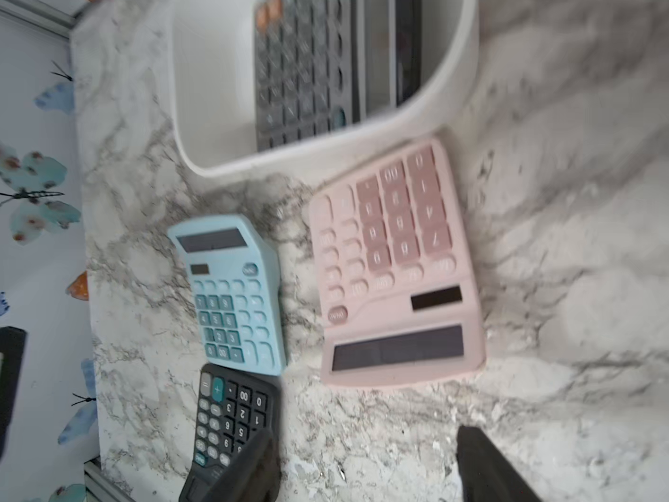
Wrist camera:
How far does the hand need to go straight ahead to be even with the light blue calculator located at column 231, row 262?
204 mm

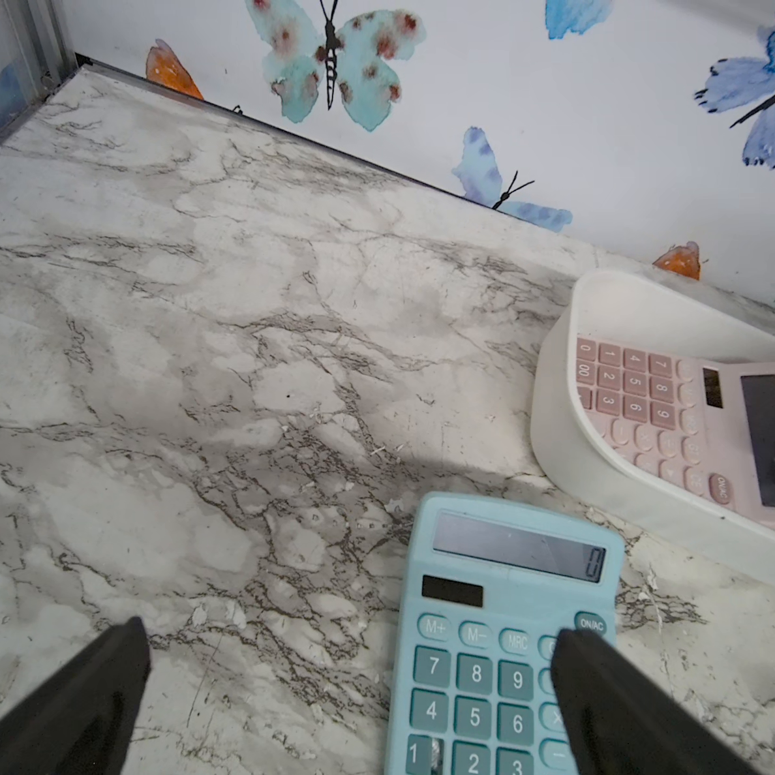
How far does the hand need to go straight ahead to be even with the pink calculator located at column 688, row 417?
191 mm

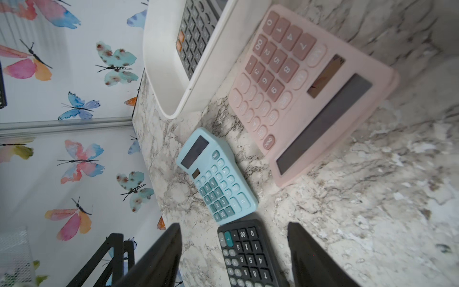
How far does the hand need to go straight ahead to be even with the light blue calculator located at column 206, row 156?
165 mm

